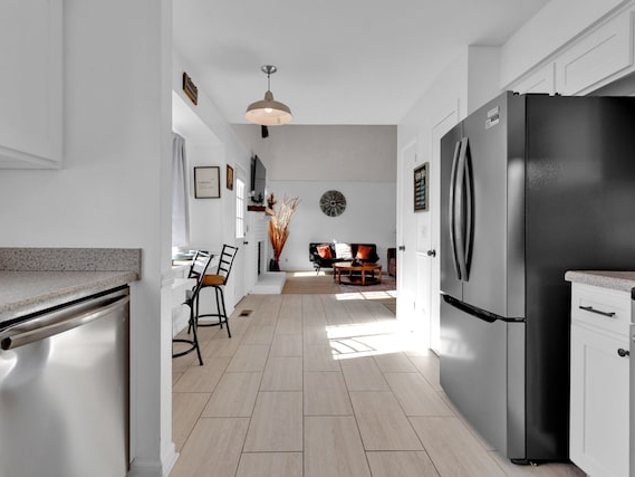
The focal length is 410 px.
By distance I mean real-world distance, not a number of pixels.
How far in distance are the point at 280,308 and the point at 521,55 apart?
4.05 meters

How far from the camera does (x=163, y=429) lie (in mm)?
1732

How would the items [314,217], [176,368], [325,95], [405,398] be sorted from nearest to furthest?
[405,398]
[176,368]
[325,95]
[314,217]

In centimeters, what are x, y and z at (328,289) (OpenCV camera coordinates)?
(20, 94, 742)

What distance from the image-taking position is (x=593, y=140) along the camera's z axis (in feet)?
6.06

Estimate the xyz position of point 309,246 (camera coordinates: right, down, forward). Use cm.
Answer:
(-21, 21, 1071)

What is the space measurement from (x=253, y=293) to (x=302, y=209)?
4316 mm

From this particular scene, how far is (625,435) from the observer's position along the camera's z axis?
4.69ft

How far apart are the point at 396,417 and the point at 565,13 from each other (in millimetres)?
2453

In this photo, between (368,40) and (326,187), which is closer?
(368,40)

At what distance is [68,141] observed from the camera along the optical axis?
1667 millimetres

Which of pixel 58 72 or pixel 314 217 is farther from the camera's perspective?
pixel 314 217

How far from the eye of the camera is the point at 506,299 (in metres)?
1.85

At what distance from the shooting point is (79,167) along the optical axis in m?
1.67

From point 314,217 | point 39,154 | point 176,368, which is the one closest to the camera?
point 39,154

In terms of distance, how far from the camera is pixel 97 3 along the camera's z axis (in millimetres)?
1655

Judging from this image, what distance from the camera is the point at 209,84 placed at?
12.4ft

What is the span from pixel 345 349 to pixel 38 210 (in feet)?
8.84

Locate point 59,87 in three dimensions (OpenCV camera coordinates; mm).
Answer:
(-1036, -605, 1628)

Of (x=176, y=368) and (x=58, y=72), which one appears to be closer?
(x=58, y=72)

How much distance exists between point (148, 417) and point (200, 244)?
318 centimetres

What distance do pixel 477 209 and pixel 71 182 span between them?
1888 mm

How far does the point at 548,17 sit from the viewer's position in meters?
2.40
